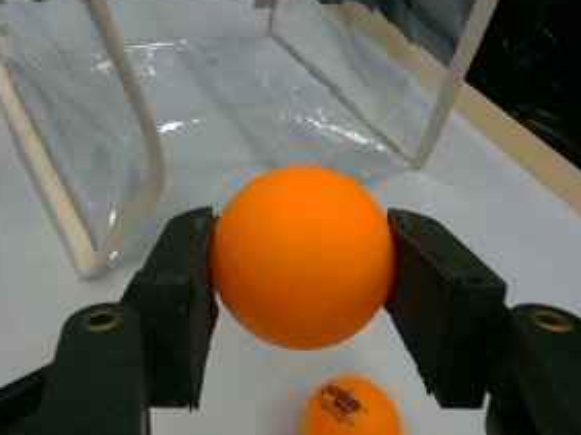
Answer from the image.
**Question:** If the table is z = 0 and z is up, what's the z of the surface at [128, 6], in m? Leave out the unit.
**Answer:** 0.000

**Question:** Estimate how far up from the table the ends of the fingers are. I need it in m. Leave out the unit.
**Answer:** 0.117

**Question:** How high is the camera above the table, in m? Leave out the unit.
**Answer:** 0.203

